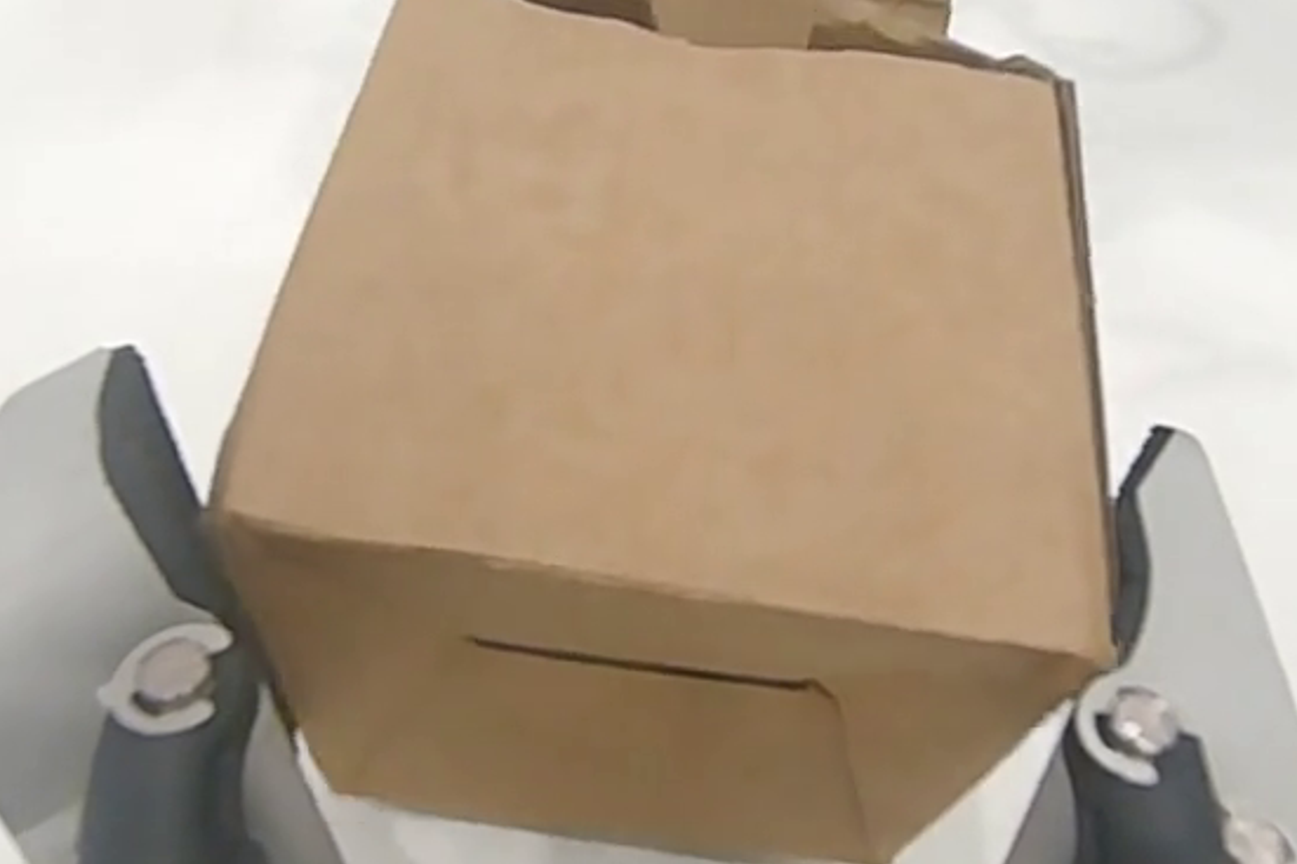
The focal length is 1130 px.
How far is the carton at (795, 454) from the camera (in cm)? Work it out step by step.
Actual span ≈ 7.7 cm
Opposite edges: (253, 363), (1103, 507)
Span in pixels = √((1103 − 253)² + (507 − 363)²) = 862 px
Distance from the camera = focal length × actual span ÷ span in pixels = 1130 × 7.7 ÷ 862 = 10.1 cm
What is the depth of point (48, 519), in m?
0.092
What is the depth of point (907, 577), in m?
0.093
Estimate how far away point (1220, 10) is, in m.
0.324
